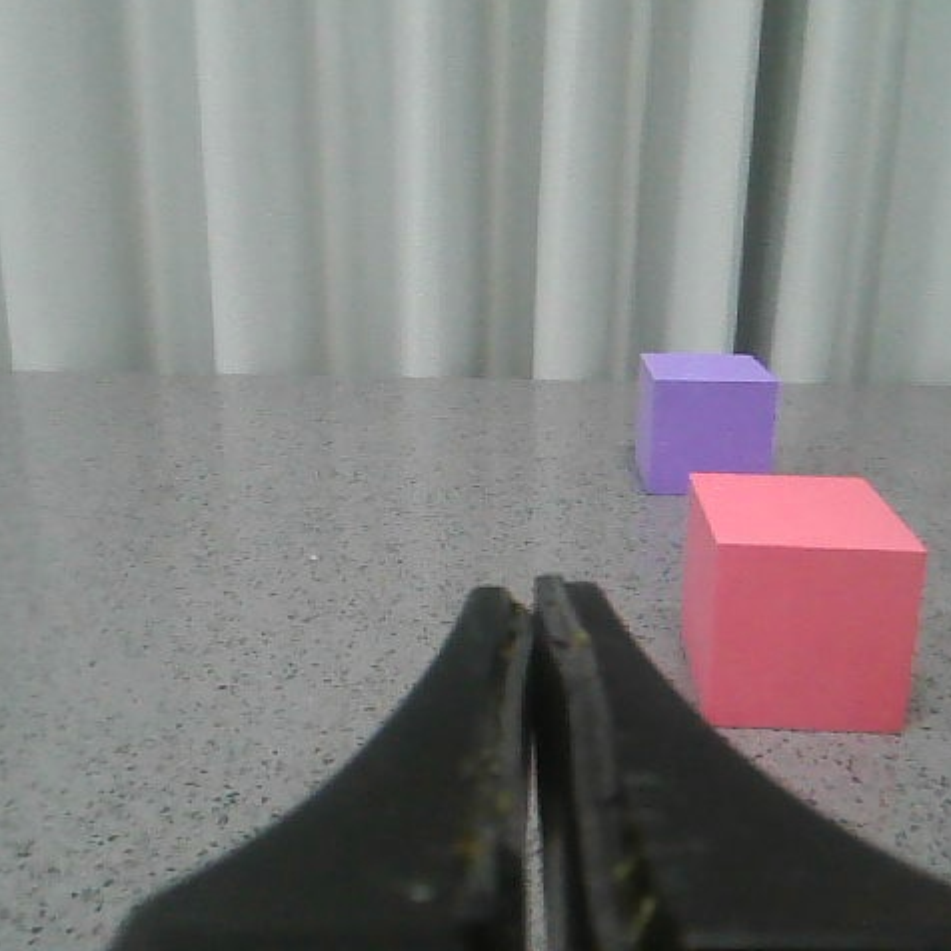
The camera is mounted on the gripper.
### Measuring distance in pixels from the image's bottom edge, which of the pinkish-red cube seen at column 804, row 572 or the purple cube seen at column 708, row 406 is farther?
The purple cube.

### Reading the picture as a north-up map, is the pinkish-red cube seen at column 804, row 572 further south than the purple cube seen at column 708, row 406?
Yes.

### If the purple cube seen at column 708, row 406 and the pinkish-red cube seen at column 804, row 572 swapped places, would the purple cube seen at column 708, row 406 end up farther from the camera than it is now?
No.

